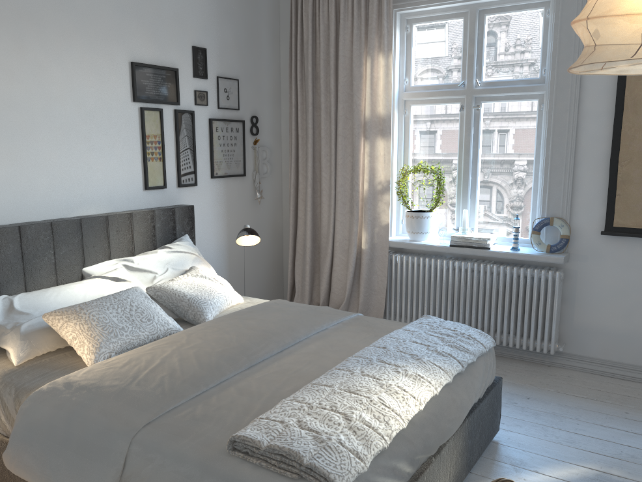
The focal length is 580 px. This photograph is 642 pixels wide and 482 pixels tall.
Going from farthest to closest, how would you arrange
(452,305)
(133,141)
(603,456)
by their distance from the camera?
(452,305) → (133,141) → (603,456)

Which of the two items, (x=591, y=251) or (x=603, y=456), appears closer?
(x=603, y=456)

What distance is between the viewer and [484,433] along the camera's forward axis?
103 inches

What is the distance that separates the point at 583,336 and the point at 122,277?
2840 millimetres

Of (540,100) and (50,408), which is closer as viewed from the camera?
(50,408)

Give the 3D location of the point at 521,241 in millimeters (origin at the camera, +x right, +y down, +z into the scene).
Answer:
(1361, 3, 3927)

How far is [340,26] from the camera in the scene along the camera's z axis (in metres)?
4.05

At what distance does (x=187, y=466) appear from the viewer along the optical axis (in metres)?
1.67

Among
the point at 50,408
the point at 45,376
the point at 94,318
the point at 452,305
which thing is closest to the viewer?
the point at 50,408

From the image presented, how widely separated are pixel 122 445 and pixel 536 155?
310cm

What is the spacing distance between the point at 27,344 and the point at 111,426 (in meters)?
0.80

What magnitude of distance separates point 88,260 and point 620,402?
3056mm

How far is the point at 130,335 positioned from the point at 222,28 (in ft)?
8.12

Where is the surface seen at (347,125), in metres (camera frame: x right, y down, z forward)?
(0.19, -0.83, 4.15)

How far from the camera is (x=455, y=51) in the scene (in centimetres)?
402

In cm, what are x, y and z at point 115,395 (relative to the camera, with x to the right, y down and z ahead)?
(-72, 54, 202)

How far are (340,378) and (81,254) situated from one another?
69.3 inches

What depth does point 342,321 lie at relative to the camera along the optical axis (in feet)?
9.68

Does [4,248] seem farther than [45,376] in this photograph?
Yes

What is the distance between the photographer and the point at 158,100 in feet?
12.0

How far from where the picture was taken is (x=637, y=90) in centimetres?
332

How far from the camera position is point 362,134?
162 inches

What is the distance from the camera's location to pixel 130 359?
7.51ft
